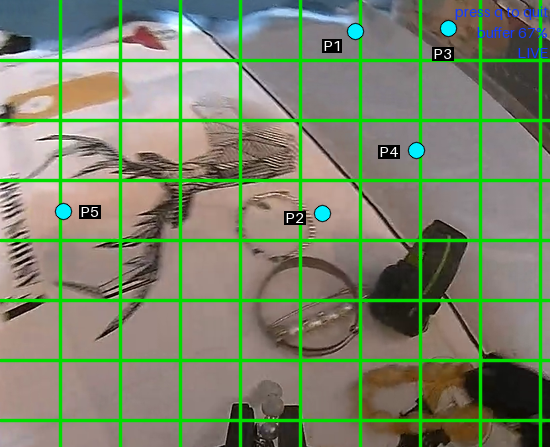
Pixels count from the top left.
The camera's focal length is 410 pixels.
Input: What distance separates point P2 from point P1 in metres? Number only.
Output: 0.401
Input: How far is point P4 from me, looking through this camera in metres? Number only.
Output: 0.391
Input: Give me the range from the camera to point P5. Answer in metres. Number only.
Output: 0.257
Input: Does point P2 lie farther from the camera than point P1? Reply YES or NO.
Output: NO
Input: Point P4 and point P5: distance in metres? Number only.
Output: 0.318
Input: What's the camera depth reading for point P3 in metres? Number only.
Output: 0.573
